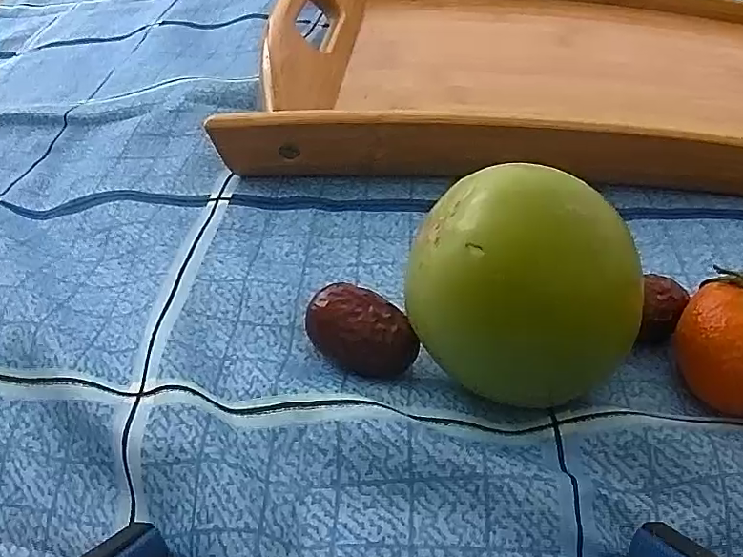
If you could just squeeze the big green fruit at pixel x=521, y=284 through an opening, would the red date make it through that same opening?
yes
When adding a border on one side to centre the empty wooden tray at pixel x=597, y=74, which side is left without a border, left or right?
left
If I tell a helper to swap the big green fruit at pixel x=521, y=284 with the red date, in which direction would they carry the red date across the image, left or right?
right
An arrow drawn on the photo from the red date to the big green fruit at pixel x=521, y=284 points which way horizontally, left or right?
right
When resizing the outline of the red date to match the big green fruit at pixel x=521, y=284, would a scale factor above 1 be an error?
no
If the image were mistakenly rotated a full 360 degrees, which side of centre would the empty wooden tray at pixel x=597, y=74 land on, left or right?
right
